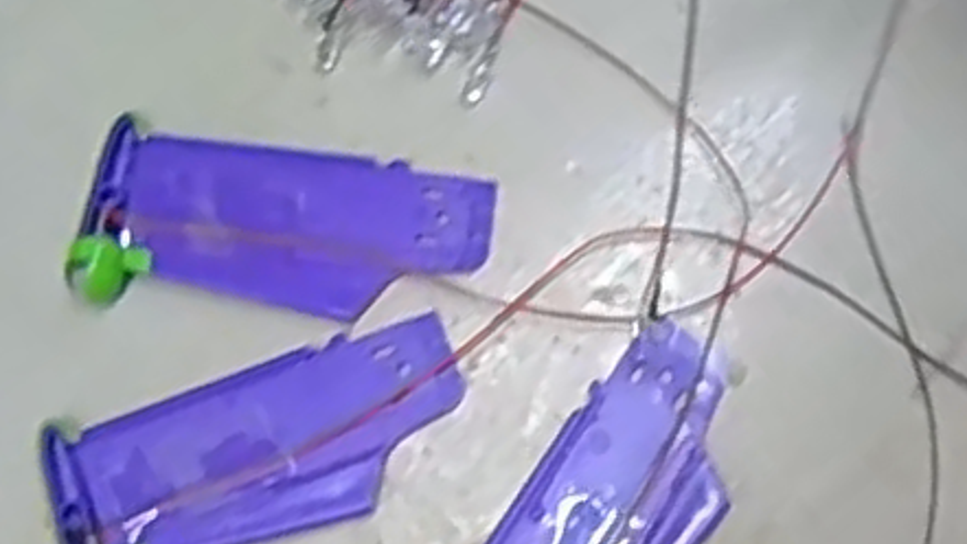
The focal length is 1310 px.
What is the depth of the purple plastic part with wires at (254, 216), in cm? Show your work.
Opposite edges: (89, 192), (486, 262)
True size ≈ 9.1 cm
Apparent size = sqrt((486 - 89)^2 + (262 - 192)^2) = 403 px
Depth = focal length * true size / apparent size = 1310 * 9.1 / 403 = 29.6 cm
